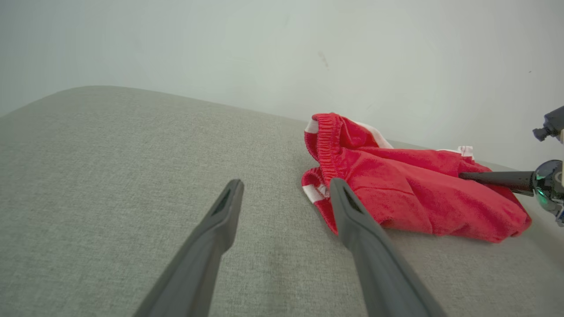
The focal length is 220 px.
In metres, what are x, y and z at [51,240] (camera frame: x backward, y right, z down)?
(-0.133, -0.151, 0.059)

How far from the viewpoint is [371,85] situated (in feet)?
1.755

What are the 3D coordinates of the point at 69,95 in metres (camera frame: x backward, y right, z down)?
(-0.301, -0.306, -0.080)

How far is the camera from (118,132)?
0.236m

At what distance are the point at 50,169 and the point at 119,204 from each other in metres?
0.080

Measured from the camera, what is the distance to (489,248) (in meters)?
0.206

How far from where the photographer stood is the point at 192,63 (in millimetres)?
502

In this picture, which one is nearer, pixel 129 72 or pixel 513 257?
pixel 513 257

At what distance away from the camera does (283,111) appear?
22.37 inches

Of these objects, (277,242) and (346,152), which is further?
(346,152)

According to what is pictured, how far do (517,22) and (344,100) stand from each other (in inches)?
16.85

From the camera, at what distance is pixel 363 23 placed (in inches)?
18.19

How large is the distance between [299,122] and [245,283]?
26.9 cm

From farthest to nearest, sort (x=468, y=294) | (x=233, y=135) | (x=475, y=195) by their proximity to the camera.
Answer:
(x=233, y=135) → (x=475, y=195) → (x=468, y=294)

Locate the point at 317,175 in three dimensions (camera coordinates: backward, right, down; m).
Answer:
(-0.199, 0.034, 0.022)

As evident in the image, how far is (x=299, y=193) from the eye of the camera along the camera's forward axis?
21.0cm

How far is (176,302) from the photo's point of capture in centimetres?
5.3

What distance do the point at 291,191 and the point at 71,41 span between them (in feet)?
2.072

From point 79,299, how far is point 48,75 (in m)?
0.681

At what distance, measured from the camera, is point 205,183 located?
0.198m

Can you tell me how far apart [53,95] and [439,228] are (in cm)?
50.1

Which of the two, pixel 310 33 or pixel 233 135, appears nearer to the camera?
pixel 233 135

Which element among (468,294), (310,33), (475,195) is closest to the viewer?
(468,294)
